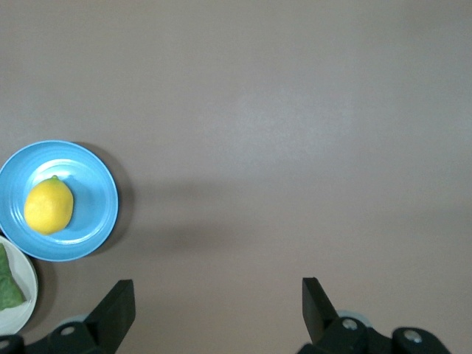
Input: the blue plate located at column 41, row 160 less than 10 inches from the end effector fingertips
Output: No.
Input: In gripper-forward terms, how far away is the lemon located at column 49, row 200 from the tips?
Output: About 264 millimeters.
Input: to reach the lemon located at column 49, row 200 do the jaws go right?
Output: No.
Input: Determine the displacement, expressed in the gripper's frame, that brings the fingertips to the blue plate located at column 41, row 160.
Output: Left: 312 millimeters; up: 53 millimeters; forward: 316 millimeters.
